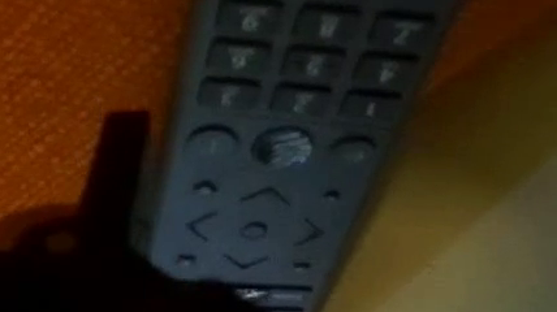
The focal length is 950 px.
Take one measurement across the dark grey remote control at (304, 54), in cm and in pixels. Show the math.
Actual span ≈ 4.7 cm
Endpoints: (192, 7), (410, 100)
Span in the image = sqrt((410 - 192)^2 + (100 - 7)^2) = 237 px
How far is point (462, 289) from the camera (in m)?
0.236
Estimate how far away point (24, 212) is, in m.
0.224
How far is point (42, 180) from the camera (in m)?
0.224
